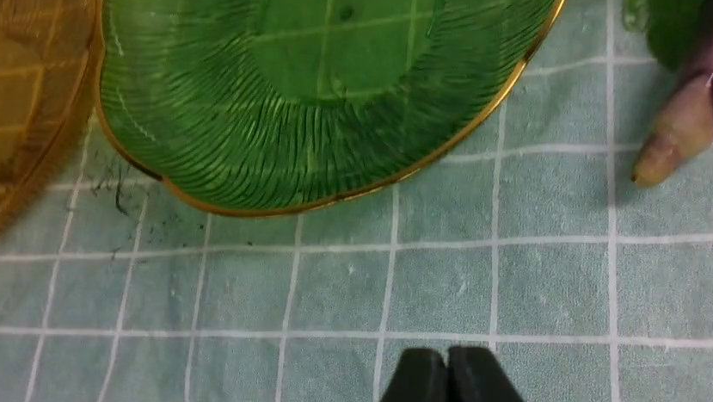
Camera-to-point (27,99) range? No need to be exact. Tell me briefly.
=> Along the camera's viewing axis, point (27,99) is 48 centimetres out.
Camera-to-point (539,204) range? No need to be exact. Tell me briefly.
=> Along the camera's viewing axis, point (539,204) is 32 centimetres out.
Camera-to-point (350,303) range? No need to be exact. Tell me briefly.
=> Along the camera's viewing axis, point (350,303) is 34 centimetres out.
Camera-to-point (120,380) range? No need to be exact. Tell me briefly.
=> Along the camera's viewing axis, point (120,380) is 38 centimetres out.
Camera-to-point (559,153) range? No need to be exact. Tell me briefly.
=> Along the camera's viewing axis, point (559,153) is 32 centimetres out.
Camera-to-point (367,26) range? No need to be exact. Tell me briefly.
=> Along the camera's viewing axis, point (367,26) is 39 centimetres out.
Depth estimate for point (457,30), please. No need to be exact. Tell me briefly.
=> Point (457,30) appears at a camera distance of 37 centimetres.
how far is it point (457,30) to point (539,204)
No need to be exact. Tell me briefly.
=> The vector from point (457,30) to point (539,204) has a length of 10 centimetres.
